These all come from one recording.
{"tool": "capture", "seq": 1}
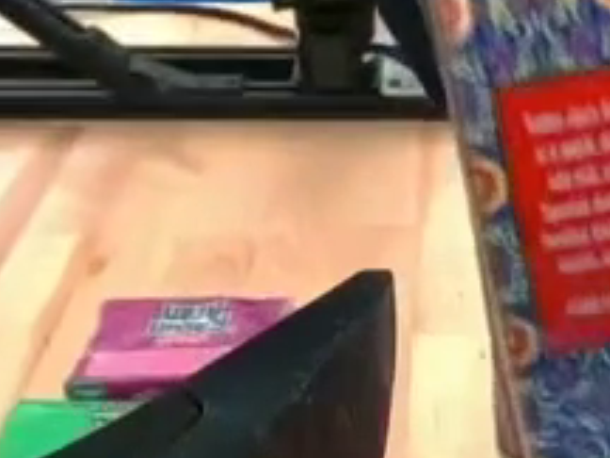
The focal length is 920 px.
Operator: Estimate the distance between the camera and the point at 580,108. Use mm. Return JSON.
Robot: {"result_mm": 111}
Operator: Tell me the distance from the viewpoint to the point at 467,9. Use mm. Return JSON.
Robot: {"result_mm": 111}
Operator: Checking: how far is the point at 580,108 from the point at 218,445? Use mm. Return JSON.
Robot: {"result_mm": 65}
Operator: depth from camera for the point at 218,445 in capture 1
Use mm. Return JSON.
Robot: {"result_mm": 69}
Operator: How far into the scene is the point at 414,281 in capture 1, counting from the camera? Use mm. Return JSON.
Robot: {"result_mm": 526}
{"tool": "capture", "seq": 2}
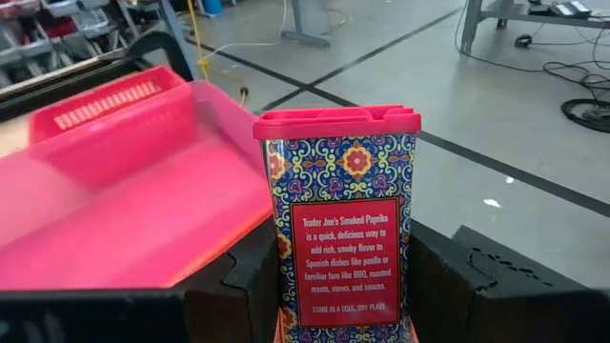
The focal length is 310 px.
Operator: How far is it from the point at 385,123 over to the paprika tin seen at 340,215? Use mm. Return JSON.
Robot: {"result_mm": 27}
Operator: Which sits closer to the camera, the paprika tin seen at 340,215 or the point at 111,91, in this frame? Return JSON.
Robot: {"result": "paprika tin seen at 340,215"}
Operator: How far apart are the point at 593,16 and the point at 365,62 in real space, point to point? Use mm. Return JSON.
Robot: {"result_mm": 1317}
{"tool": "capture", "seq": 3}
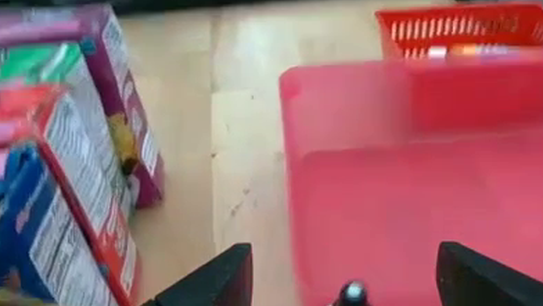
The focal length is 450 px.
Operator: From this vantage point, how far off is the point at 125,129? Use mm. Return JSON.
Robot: {"result_mm": 267}
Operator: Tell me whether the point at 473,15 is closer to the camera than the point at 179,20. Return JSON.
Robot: {"result": true}
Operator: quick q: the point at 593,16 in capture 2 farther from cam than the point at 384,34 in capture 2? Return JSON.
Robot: {"result": false}
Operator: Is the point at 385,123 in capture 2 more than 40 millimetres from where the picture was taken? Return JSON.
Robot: {"result": true}
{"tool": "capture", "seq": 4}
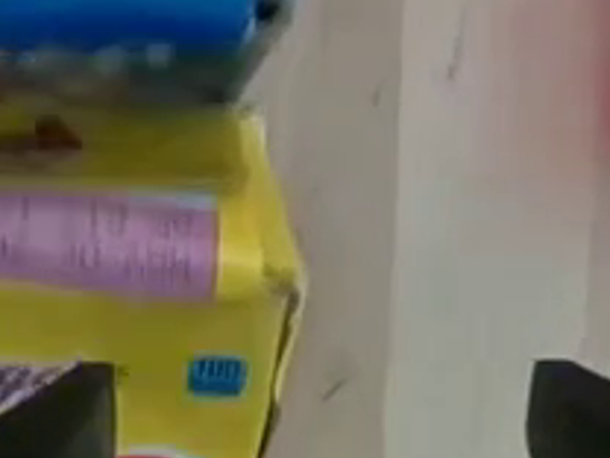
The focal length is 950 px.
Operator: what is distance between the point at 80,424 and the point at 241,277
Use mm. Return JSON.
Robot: {"result_mm": 24}
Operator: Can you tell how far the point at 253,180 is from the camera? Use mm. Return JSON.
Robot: {"result_mm": 111}
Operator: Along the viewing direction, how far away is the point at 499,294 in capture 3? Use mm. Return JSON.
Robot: {"result_mm": 74}
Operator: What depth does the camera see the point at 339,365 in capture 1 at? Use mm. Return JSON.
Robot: {"result_mm": 86}
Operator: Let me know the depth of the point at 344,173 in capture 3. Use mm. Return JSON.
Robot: {"result_mm": 317}
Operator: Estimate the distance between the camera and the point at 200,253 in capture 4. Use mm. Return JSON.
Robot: {"result_mm": 98}
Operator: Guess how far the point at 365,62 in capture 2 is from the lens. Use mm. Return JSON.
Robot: {"result_mm": 2346}
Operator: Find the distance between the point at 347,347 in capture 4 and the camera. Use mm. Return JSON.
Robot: {"result_mm": 213}
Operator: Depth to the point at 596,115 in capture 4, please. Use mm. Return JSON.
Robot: {"result_mm": 223}
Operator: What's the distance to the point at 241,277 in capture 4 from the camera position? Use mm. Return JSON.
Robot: {"result_mm": 100}
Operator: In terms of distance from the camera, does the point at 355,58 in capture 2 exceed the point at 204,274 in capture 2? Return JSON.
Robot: {"result": true}
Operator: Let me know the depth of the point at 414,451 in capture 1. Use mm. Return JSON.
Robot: {"result_mm": 438}
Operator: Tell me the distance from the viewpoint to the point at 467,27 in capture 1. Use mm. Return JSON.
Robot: {"result_mm": 111}
